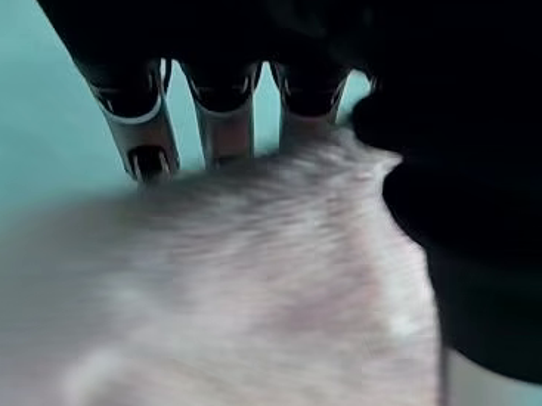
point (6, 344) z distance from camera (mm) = 180
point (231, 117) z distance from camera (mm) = 149
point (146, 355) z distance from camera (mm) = 172
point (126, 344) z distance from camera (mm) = 174
